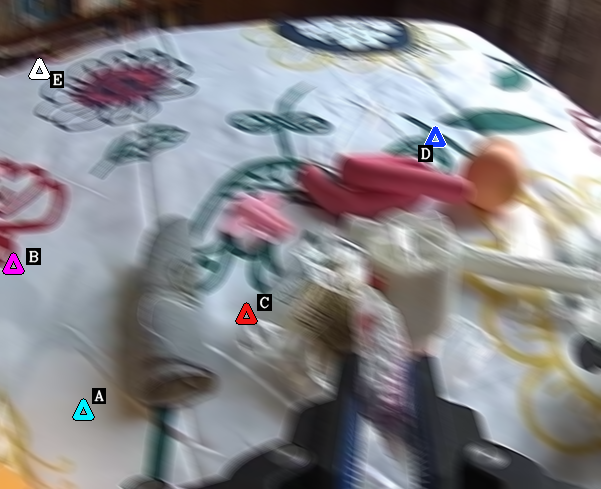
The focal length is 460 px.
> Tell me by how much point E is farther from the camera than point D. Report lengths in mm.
Roughly 116 millimetres farther from the camera.
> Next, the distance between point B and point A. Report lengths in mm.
Roughly 111 millimetres in a straight line.
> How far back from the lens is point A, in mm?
The camera is 171 millimetres from point A.
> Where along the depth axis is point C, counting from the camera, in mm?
I'd say 208 millimetres.
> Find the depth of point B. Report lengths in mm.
About 229 millimetres from the camera.
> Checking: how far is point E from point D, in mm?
It's about 437 millimetres.
